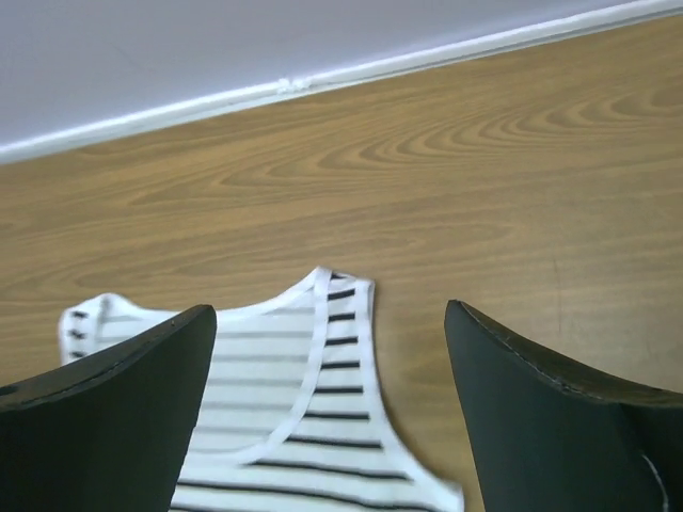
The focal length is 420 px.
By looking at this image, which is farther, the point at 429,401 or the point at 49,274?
the point at 49,274

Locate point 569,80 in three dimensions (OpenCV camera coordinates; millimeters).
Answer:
(163, -129, 302)

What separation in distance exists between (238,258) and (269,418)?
129 mm

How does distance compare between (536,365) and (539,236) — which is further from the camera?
(539,236)

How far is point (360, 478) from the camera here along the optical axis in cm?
29.1

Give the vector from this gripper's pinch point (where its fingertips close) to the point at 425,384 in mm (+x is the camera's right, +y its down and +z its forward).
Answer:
(62, 68, 142)

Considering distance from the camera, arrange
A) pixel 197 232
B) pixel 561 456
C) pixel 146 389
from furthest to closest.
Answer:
1. pixel 197 232
2. pixel 146 389
3. pixel 561 456

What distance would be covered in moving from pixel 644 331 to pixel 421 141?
198 mm

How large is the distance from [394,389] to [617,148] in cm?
22.6

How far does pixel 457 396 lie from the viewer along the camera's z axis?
0.932 feet

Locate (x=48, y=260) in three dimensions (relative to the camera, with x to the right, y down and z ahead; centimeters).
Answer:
(-29.0, 0.2, 41.0)

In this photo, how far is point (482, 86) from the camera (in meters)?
0.32

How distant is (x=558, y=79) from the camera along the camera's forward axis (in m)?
0.30

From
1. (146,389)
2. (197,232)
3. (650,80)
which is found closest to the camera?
(146,389)

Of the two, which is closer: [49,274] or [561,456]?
[561,456]

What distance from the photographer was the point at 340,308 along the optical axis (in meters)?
0.32

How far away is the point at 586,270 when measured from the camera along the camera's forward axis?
10.87 inches

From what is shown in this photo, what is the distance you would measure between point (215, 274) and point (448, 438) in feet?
0.72

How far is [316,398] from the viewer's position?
1.018 ft

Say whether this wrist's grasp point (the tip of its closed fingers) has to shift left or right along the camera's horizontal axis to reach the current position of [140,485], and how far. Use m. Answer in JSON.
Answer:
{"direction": "left", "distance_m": 0.041}

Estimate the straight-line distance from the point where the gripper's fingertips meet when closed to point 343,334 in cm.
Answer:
16.8

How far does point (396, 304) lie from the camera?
307mm

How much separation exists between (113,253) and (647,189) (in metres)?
0.43

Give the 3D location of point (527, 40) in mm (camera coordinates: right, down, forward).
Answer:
(140, -167, 318)

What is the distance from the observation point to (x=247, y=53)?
341mm

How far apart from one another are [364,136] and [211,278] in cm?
17.3

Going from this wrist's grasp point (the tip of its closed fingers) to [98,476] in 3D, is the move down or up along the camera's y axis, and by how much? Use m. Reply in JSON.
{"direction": "down", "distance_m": 0.022}
